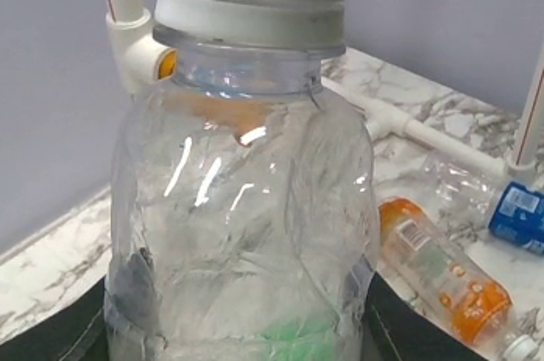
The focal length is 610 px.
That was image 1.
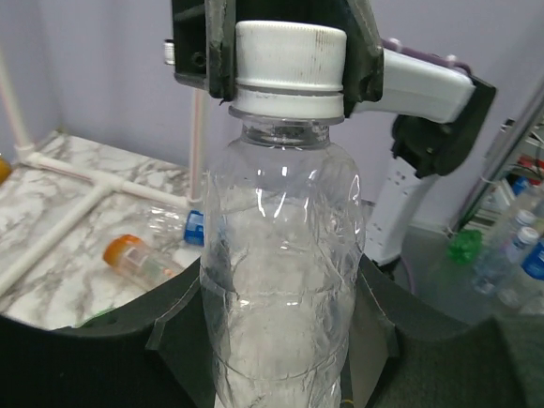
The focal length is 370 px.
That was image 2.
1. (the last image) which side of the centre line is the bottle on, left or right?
left
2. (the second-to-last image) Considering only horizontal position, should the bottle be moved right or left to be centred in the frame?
left
